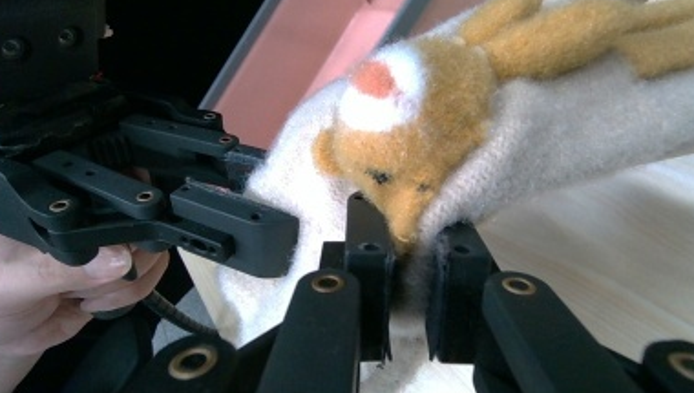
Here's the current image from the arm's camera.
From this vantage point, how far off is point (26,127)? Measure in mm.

~145 mm

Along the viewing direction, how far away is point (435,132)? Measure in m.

~0.087 m

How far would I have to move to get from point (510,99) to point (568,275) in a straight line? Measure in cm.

~16.2 cm

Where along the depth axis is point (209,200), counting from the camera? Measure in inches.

~5.0 in

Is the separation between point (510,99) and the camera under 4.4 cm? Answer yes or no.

no

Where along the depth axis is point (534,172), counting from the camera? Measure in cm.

~9.0 cm

